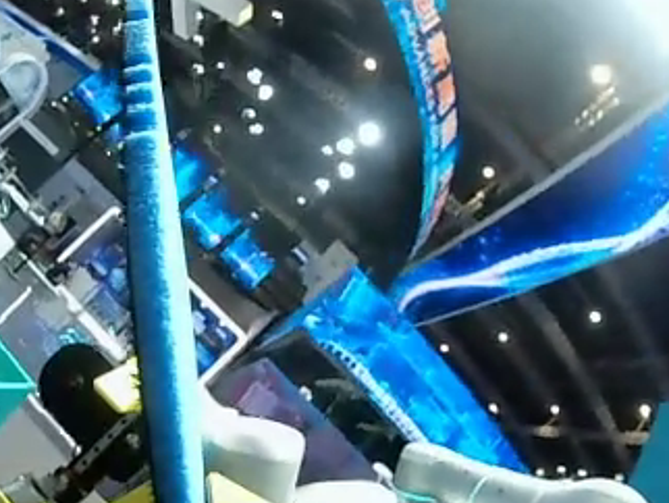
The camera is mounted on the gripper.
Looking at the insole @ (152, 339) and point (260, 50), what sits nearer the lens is the insole @ (152, 339).
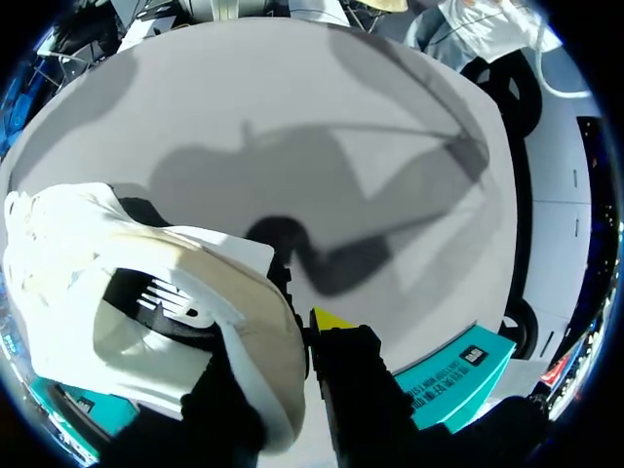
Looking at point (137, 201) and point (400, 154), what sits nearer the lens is point (137, 201).
